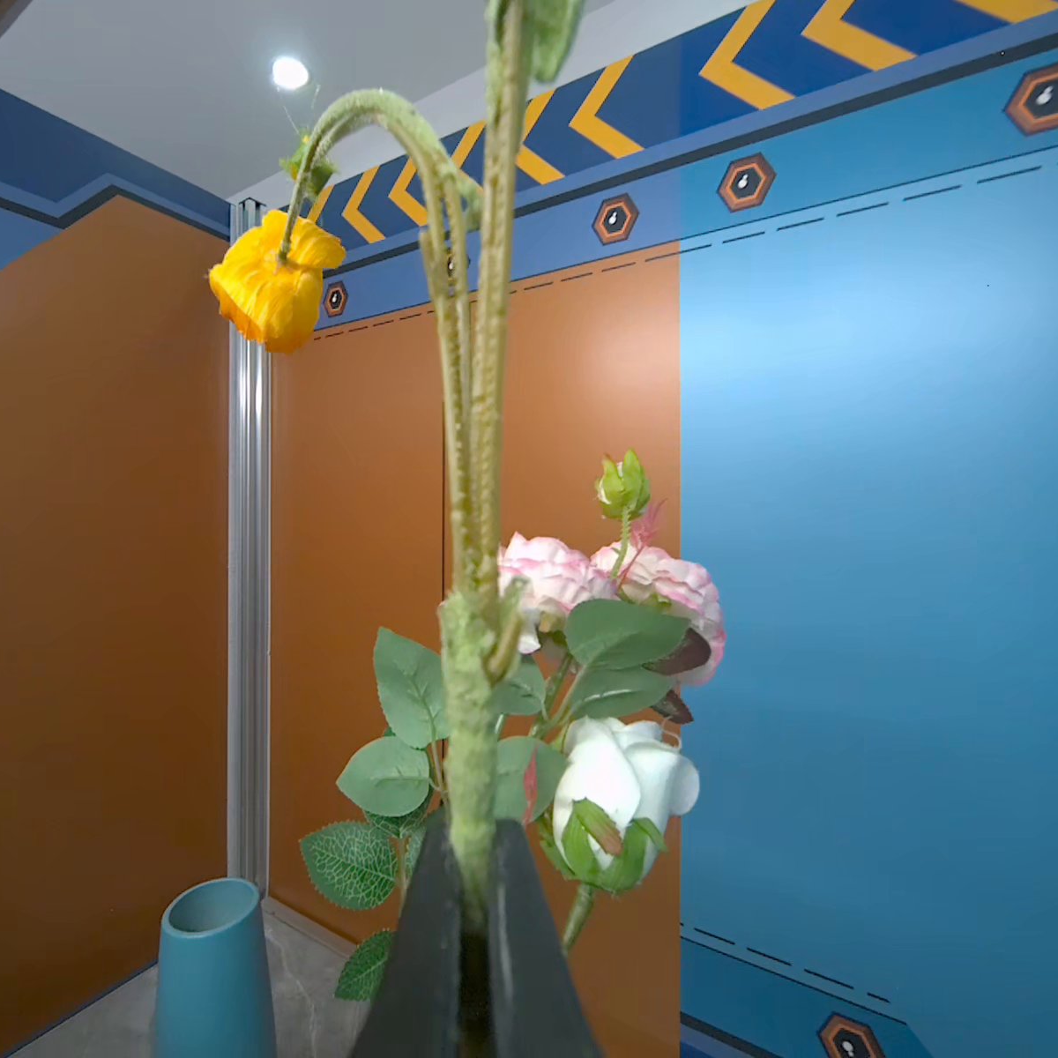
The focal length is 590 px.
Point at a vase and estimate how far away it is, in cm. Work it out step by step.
Pixel: (212, 957)
Edge pixels: (159, 968), (268, 968)
Apparent size = 268 - 159 = 109 px
Actual size ≈ 7.9 cm
Depth = focal length × actual size / apparent size = 590 × 7.9 / 109 = 42.8 cm
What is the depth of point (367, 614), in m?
0.774
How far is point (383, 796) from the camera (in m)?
0.255
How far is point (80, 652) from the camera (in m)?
0.706
